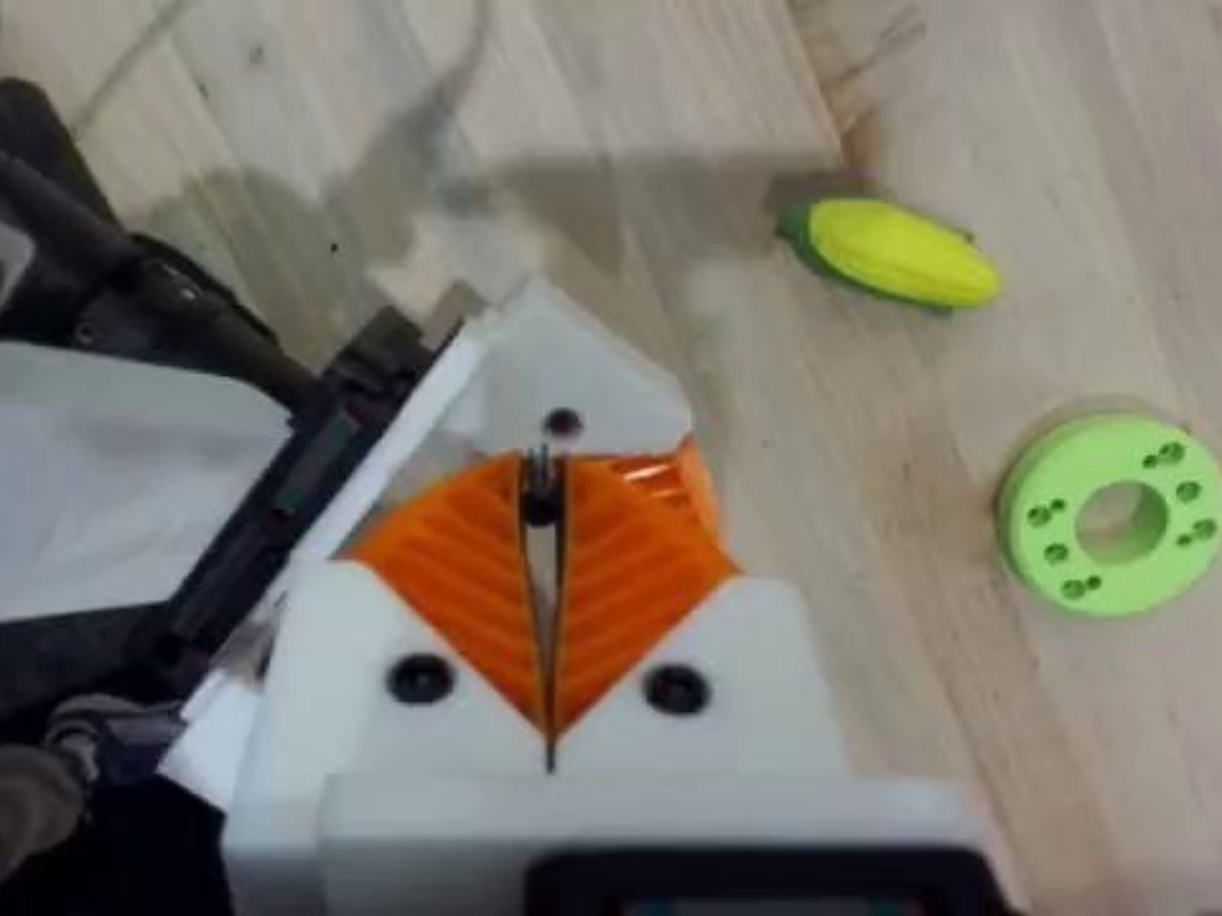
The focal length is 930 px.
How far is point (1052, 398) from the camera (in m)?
0.40
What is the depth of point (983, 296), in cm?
37.3
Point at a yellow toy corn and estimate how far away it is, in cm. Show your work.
Pixel: (897, 250)
Edge pixels: (779, 213), (999, 287)
Apparent size = sqrt((999 - 779)^2 + (287 - 213)^2) = 232 px
Real size ≈ 9.2 cm
Distance = focal length * real size / apparent size = 930 * 9.2 / 232 = 36.9 cm
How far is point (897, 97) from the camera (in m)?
0.38
